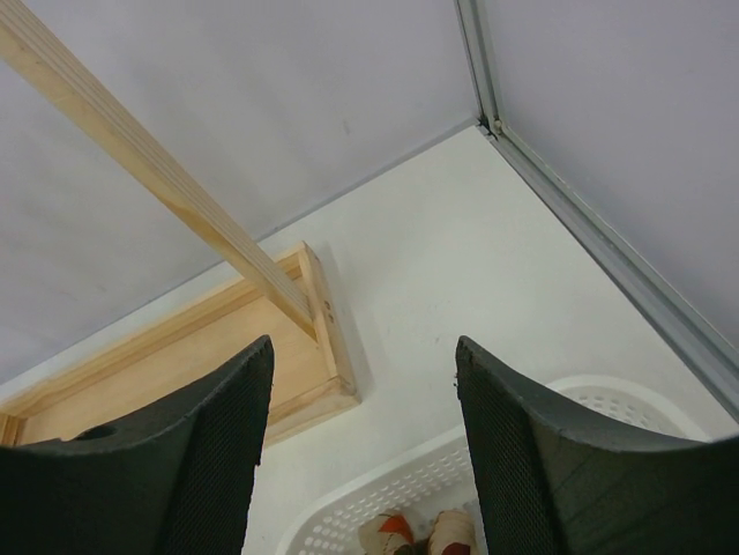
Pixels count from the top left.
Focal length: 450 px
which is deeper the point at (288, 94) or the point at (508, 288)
the point at (288, 94)

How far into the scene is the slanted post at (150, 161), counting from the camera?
0.347 m

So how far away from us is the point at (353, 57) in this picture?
0.612 m

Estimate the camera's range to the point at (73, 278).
0.722 m

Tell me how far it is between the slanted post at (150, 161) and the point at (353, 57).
0.370 m

